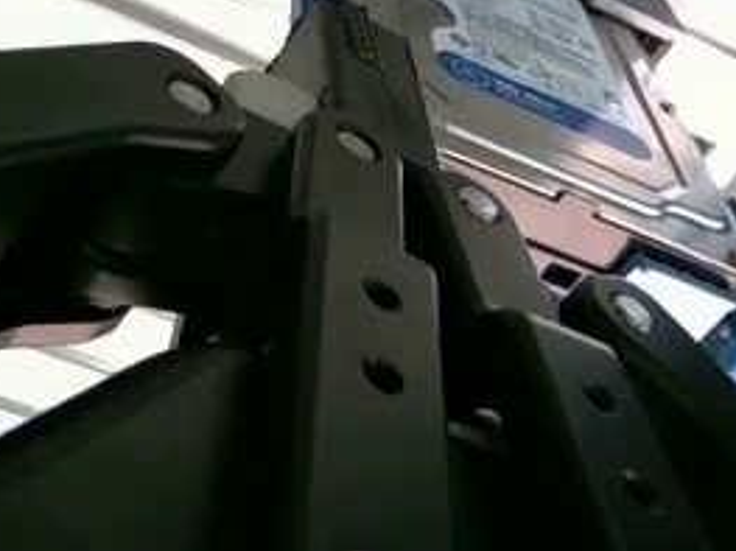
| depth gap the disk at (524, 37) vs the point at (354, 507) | 207 mm. |
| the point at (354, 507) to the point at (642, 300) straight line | 65 mm. |
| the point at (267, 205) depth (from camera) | 115 mm. |
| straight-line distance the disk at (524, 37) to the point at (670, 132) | 43 mm. |
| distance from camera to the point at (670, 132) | 280 mm. |
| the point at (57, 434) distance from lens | 78 mm. |
